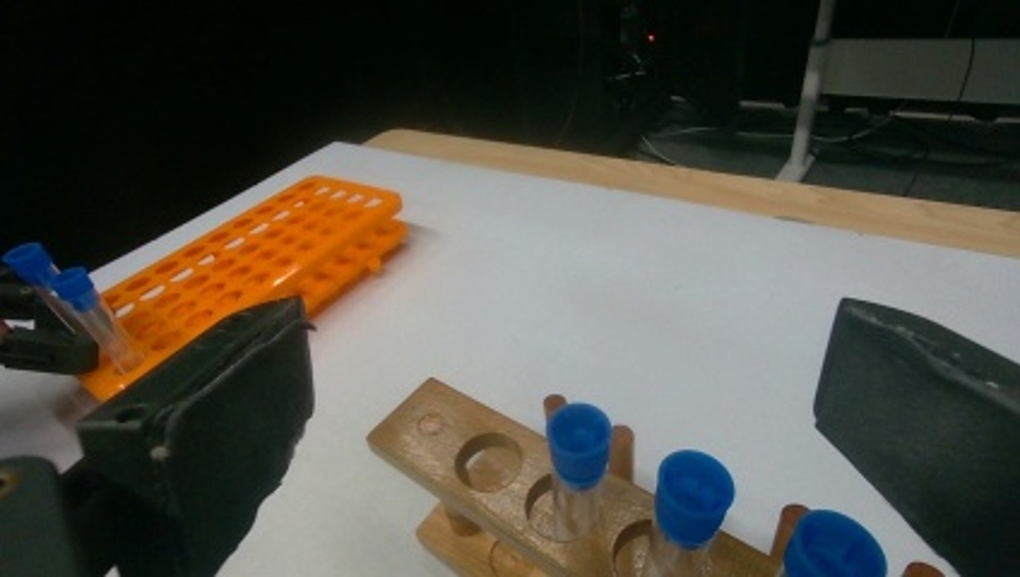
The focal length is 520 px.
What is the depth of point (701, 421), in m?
0.272
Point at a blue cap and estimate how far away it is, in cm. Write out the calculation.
Position in the image: (578, 429)
Edges: (578, 405), (578, 489)
Size in the image = 489 - 405 = 84 px
Real size ~ 2.1 cm
Distance from the camera = focal length * real size / size in the image = 520 * 2.1 / 84 = 13.0 cm
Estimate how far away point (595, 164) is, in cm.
56.3
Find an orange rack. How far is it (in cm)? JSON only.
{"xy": [301, 246], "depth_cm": 38.9}
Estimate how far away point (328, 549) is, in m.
0.249
